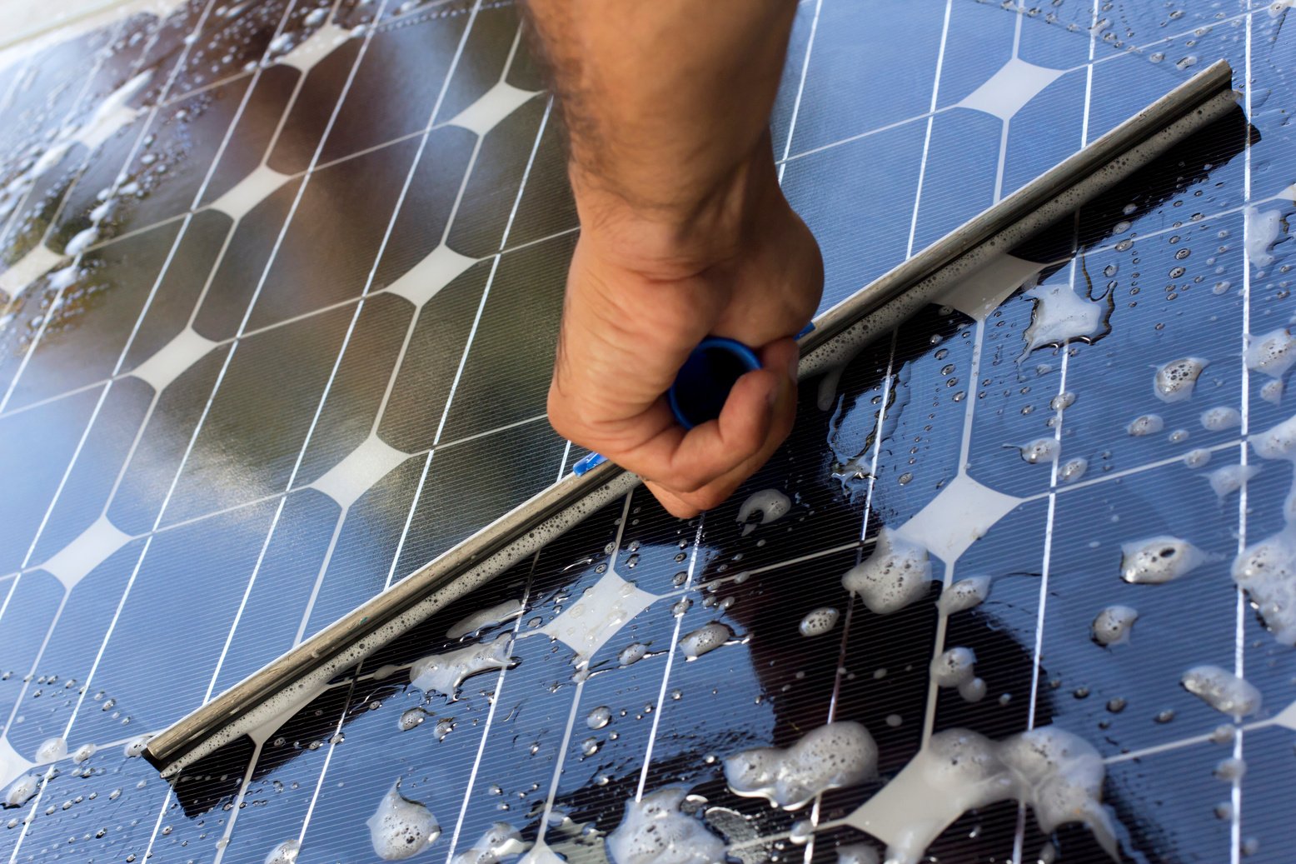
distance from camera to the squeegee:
603 mm.
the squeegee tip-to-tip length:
434 mm.
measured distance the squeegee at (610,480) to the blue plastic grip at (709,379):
61 mm.
